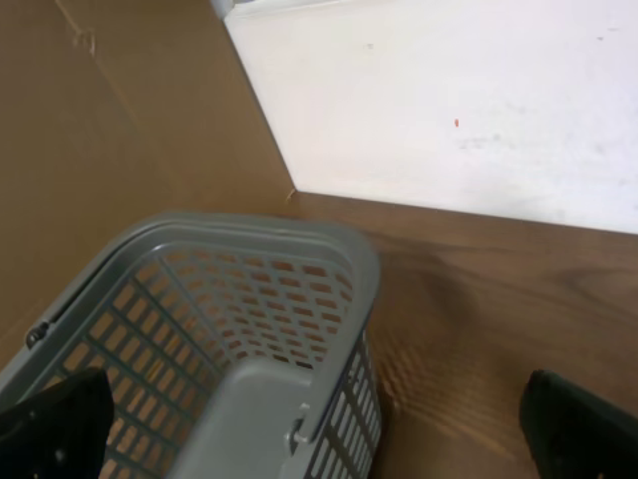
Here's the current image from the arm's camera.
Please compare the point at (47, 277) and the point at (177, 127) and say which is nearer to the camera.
the point at (47, 277)
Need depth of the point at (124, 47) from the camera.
53.9 cm
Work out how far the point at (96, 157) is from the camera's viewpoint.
53.5 cm
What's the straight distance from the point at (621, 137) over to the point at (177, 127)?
57.9 cm
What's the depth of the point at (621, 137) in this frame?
51.4 cm
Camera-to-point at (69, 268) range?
53.0 cm
